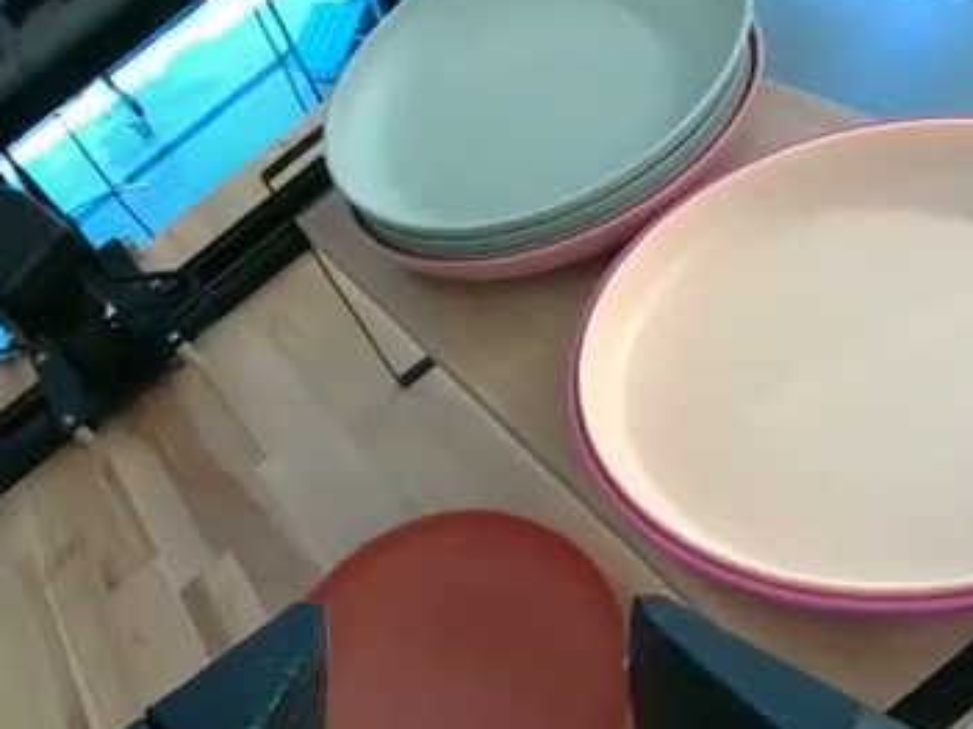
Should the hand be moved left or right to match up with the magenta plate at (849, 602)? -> right
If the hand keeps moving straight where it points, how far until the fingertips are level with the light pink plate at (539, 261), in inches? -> 10.8 inches
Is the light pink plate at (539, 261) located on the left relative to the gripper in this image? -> no
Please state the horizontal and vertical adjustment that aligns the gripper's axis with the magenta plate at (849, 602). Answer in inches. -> right by 4.3 inches, down by 2.3 inches
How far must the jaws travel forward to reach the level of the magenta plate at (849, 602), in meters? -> 0.114 meters
